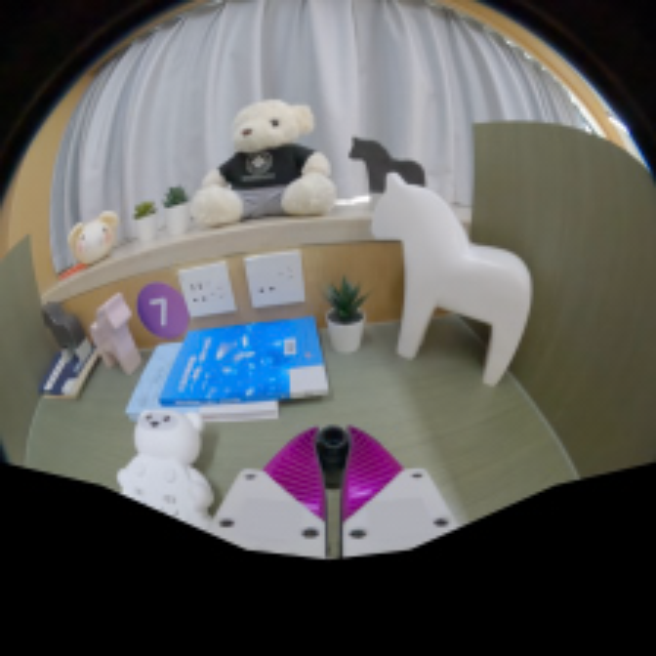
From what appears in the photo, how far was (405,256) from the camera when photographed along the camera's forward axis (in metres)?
0.313

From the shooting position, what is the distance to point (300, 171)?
1.225 ft

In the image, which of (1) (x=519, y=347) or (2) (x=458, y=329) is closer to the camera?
(1) (x=519, y=347)

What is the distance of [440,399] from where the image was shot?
309mm

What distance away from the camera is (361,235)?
37.3cm

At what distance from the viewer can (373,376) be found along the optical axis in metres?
0.358

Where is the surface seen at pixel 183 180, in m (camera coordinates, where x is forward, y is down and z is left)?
(0.658, -0.502, 0.497)

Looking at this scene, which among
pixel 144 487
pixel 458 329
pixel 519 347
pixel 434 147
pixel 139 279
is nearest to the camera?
pixel 144 487

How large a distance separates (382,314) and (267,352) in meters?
0.215

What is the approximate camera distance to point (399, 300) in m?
0.446

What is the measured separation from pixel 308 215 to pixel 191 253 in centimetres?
19.5

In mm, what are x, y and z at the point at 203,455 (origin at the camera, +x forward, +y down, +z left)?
(249, 152, 148)

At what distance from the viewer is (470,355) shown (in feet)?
1.236

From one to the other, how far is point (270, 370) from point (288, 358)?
0.031 meters

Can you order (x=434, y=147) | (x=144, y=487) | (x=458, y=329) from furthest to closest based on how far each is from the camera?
1. (x=434, y=147)
2. (x=458, y=329)
3. (x=144, y=487)

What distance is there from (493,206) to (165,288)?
0.555 meters

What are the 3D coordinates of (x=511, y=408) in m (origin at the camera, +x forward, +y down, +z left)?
(0.274, 0.113, -0.254)

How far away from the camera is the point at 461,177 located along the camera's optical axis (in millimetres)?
764

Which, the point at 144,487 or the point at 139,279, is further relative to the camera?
the point at 139,279

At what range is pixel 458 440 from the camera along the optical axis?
0.829 ft

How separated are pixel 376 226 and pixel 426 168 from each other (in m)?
0.641

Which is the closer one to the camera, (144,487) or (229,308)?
(144,487)

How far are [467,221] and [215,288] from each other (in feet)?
1.478
